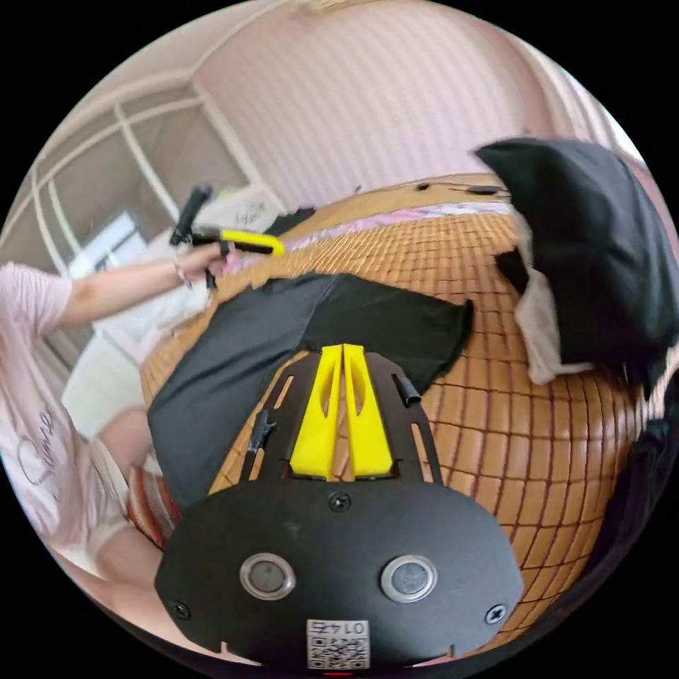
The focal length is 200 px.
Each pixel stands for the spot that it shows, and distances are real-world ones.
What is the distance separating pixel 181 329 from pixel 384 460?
104.5 cm

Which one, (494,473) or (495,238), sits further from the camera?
(495,238)

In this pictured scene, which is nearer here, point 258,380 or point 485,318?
point 485,318

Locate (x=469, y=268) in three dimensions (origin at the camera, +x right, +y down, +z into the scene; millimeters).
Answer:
(225, -136, 287)

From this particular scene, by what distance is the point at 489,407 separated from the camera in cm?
15.2

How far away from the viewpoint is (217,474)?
0.21 meters

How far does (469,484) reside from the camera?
0.12 meters

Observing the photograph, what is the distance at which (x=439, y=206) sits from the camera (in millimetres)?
550

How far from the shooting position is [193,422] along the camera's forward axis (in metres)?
0.30

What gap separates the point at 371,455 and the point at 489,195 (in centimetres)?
94.6

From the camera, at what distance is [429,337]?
0.771ft

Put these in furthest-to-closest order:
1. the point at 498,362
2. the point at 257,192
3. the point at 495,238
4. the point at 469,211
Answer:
the point at 257,192 → the point at 469,211 → the point at 495,238 → the point at 498,362

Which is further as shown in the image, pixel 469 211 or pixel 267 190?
pixel 267 190

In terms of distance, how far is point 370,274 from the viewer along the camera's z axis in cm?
39.1

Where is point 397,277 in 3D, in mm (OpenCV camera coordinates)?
(106, -129, 350)

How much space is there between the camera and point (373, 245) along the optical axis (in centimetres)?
49.3

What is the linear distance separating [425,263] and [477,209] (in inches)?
15.37

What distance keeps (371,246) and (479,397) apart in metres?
0.46

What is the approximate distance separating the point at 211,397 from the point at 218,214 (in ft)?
5.39

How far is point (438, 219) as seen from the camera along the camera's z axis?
1.549 feet

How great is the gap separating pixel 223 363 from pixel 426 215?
28.13 inches

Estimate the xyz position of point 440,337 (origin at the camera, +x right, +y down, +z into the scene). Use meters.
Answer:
(0.124, -0.012, 0.227)

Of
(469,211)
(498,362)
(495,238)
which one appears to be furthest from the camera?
(469,211)
